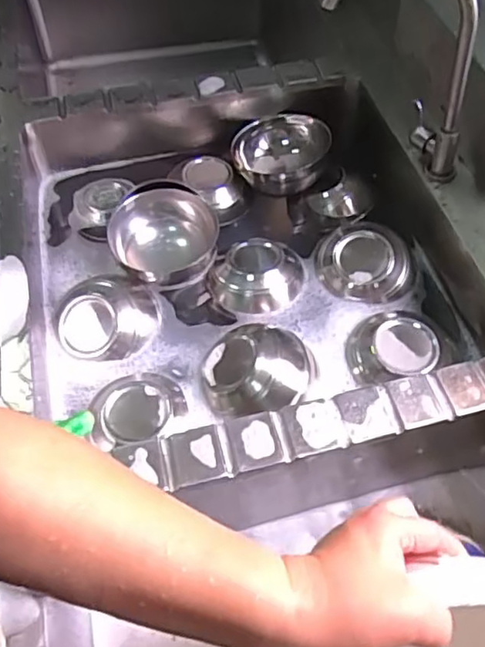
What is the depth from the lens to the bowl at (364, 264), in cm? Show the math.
Opposite edges: (314, 263), (412, 263)
Actual span across the line of sight ≈ 13.1 cm
Span in the image = 412 - 314 = 98 px
Focal length ≈ 610 px
Depth = focal length × actual span / span in the image = 610 × 13.1 / 98 = 81.5 cm
